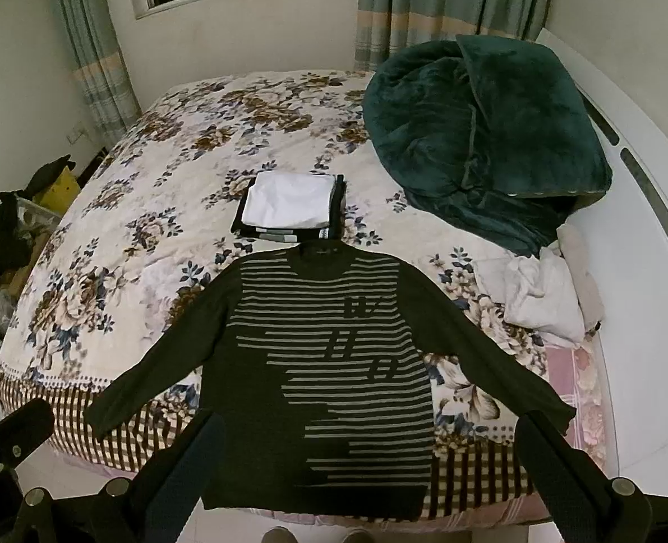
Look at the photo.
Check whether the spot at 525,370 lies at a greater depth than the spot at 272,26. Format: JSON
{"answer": false}
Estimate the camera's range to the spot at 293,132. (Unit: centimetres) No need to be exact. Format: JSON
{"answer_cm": 111}
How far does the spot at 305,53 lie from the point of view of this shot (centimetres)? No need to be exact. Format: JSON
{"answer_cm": 148}
